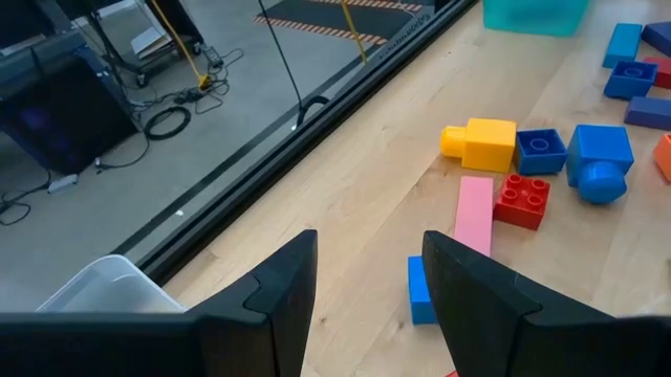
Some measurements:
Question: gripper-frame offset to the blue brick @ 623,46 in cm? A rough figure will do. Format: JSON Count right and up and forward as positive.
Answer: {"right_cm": 29, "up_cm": 8, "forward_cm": 29}

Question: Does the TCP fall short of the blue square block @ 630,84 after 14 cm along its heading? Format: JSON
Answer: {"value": true}

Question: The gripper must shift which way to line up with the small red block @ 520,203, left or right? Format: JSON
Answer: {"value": "right"}

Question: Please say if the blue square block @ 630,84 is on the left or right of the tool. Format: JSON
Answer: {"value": "right"}

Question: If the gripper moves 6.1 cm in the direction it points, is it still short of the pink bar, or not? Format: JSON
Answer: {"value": true}

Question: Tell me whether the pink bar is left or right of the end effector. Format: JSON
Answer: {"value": "right"}

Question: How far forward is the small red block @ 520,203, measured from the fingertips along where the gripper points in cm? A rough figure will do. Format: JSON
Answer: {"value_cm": 13}

